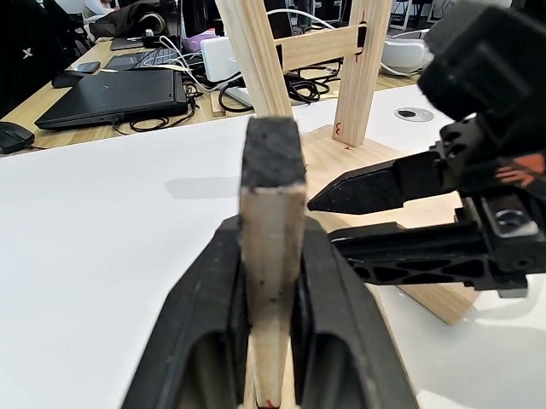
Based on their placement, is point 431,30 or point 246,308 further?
point 431,30

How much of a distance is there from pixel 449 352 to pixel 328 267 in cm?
14.6

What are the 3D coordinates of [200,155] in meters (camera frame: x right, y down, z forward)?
(-0.097, -0.078, 0.358)

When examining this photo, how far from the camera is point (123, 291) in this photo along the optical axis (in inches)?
7.86

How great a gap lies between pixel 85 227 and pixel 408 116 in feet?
1.529

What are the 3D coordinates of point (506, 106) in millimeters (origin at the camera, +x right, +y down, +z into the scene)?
(70, -31, 77)

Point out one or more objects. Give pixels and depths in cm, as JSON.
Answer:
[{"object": "wooden bar", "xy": [272, 170], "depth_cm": 5.2}]

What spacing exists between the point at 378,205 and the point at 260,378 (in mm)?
112

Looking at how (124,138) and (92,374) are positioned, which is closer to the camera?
(92,374)

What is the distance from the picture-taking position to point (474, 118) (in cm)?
11.1

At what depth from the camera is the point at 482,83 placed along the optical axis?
76 mm

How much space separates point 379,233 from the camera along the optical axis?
0.118 metres

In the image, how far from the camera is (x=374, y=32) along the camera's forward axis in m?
0.251

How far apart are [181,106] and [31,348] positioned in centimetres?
43.8

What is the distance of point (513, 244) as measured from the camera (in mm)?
89

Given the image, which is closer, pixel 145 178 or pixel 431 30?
pixel 431 30

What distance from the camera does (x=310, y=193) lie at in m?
0.239

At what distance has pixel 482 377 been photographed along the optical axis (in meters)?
0.145
